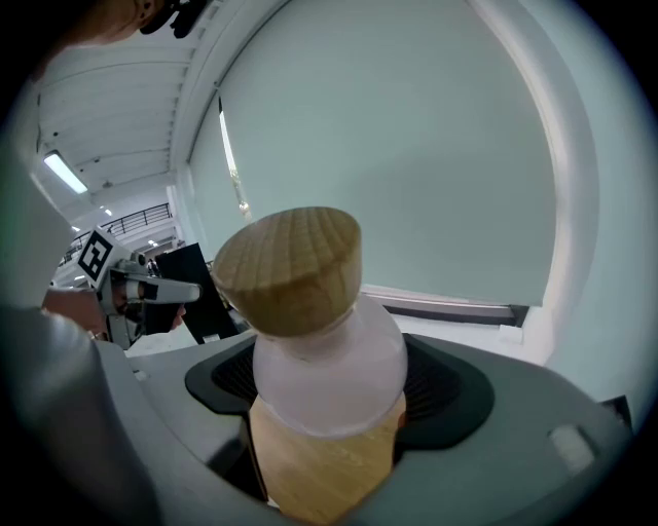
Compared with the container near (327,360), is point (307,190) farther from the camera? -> yep
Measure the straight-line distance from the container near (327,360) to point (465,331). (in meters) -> 0.825 meters
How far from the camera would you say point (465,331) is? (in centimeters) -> 53.6 centimeters
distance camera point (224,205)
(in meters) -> 1.403 meters
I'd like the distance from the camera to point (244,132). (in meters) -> 0.846 meters
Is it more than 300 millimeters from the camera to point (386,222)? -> yep
